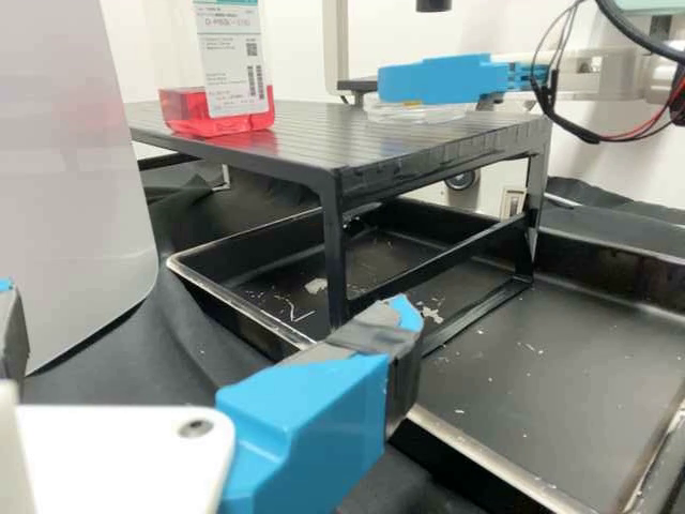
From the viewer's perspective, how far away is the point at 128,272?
1.306 feet

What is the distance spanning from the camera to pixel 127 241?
393mm

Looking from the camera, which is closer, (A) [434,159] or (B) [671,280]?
(A) [434,159]

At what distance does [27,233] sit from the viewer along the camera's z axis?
0.32 m

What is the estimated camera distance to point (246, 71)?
358 mm

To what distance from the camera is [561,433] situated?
0.27m

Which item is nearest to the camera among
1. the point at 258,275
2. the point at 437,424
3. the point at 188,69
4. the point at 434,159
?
the point at 437,424

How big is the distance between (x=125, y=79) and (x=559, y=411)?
3.448 ft

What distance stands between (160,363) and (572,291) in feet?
1.11

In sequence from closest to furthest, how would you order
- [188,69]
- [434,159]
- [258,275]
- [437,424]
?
[437,424] → [434,159] → [188,69] → [258,275]

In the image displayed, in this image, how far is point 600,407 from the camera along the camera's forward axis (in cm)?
28.9

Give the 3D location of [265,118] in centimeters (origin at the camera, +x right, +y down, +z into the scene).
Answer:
(-5.9, -11.1, 38.0)

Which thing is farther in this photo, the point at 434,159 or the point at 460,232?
the point at 460,232

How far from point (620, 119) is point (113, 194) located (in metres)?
0.63

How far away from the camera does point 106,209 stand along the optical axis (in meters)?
0.37

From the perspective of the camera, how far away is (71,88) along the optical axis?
334 mm

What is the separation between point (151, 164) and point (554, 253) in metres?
0.61

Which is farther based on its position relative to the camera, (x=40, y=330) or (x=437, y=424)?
(x=40, y=330)

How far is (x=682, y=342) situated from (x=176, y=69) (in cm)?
41.5

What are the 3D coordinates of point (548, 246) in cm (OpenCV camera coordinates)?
(18.7, -1.1, 43.4)

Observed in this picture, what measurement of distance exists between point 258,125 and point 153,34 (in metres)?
0.10

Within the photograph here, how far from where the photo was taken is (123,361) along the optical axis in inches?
13.77

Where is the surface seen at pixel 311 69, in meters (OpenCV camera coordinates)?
(-0.056, -0.377, 0.957)
